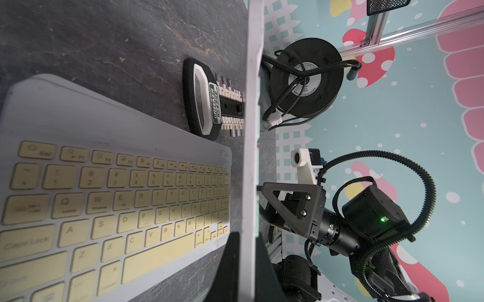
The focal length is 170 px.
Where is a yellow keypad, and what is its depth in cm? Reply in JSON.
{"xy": [117, 198], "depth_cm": 13.7}
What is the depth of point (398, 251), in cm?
56.1
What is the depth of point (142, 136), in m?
0.16
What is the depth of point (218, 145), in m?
0.28
